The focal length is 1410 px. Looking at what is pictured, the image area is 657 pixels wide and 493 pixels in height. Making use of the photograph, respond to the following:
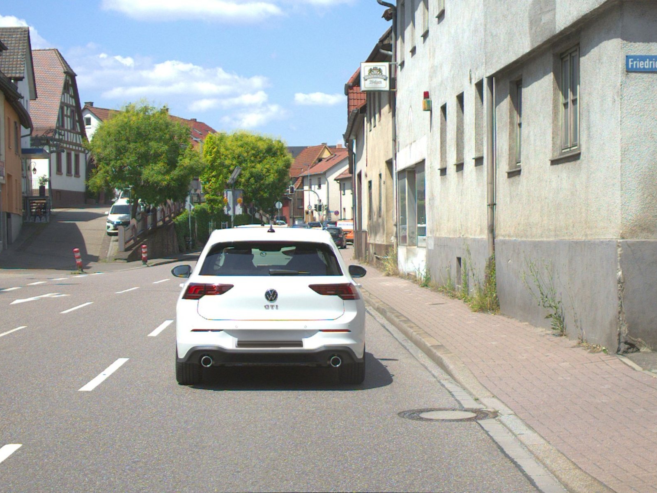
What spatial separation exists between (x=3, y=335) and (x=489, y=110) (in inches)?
337

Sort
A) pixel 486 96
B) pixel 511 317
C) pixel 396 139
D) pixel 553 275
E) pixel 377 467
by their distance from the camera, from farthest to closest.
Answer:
pixel 396 139, pixel 486 96, pixel 511 317, pixel 553 275, pixel 377 467

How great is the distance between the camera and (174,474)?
850 cm

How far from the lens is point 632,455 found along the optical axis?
29.4ft

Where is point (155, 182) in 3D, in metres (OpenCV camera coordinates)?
(-8.14, -3.00, 66.20)

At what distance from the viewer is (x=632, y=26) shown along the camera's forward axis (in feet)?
43.4

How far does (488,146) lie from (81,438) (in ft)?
44.8

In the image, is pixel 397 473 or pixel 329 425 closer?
pixel 397 473

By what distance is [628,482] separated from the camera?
8109mm

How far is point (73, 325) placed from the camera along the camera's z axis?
65.8 feet

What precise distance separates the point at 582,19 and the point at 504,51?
15.6ft

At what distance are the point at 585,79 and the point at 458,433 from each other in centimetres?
663

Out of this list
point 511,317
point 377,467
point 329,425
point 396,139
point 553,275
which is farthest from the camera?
point 396,139

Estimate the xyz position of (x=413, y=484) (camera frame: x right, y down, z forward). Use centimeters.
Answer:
(49, 137, 819)

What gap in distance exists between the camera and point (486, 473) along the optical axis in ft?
28.2

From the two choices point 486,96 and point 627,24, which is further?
point 486,96

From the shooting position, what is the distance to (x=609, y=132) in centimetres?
1406

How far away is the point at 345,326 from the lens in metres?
12.2

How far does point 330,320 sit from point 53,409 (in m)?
2.46

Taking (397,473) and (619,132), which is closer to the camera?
(397,473)

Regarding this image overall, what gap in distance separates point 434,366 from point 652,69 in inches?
156

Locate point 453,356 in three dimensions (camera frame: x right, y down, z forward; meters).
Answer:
(1.34, 1.17, 15.04)

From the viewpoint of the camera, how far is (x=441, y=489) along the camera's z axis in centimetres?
816
